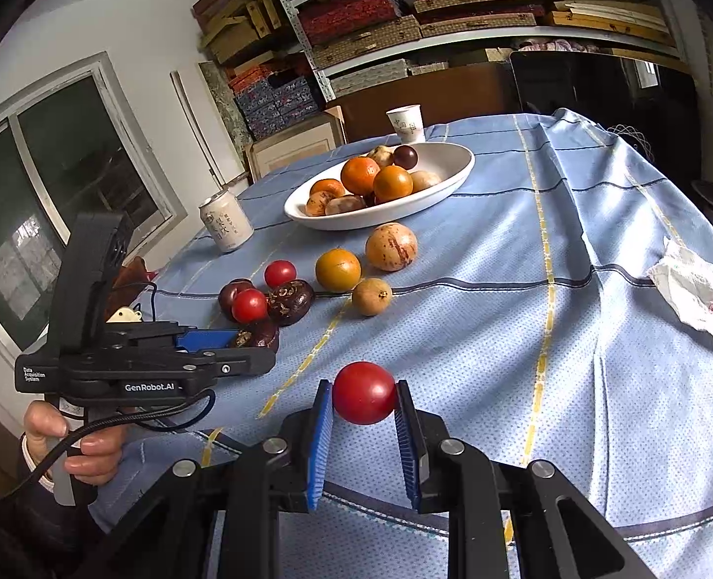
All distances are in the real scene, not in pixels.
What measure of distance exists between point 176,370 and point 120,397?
0.035m

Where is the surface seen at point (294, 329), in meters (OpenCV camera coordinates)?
(-0.050, 0.032, 0.242)

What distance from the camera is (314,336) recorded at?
0.737 ft

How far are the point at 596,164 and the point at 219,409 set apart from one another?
50.1 centimetres

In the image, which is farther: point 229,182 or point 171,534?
point 229,182

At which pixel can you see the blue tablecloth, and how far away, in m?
(584, 351), 0.127 m

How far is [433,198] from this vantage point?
0.949ft

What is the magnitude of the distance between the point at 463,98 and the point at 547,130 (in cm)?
89.1

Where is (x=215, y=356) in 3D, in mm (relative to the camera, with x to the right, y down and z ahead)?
(-85, 39, 164)

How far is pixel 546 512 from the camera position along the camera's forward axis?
0.142 ft

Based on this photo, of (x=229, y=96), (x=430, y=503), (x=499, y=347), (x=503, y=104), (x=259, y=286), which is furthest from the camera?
(x=229, y=96)

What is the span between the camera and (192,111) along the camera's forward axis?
1321 millimetres

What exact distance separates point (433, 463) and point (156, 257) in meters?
1.578

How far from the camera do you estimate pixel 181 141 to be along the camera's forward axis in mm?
1315

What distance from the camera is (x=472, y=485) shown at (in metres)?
0.057

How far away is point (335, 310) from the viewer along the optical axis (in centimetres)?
24.4

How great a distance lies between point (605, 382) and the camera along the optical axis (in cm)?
11.3

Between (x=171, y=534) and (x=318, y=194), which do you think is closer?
(x=171, y=534)

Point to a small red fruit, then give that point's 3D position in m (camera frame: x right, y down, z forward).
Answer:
(364, 392), at (0.003, 0.039, 0.112)
